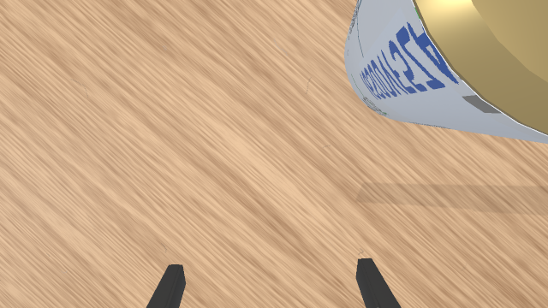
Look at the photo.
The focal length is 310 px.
[request] How far to the side of the end effector does the can lie?
A: right by 0.024m B: left by 0.024m
[reply] A
[request] Report fingertip-to-pixel <300, 194> range.
A: 0.030m B: 0.058m
[reply] B
[request] do i go right to grab pixel <45, 52>?
A: Yes B: No
[reply] B
[request] Say whether pixel <390, 195> is left of the gripper.
A: No B: Yes
[reply] A
[request] In the wrist camera's image, what's the vertical gap between the can and the gripper's pointing direction?
A: up by 0.082m B: down by 0.082m
[reply] A
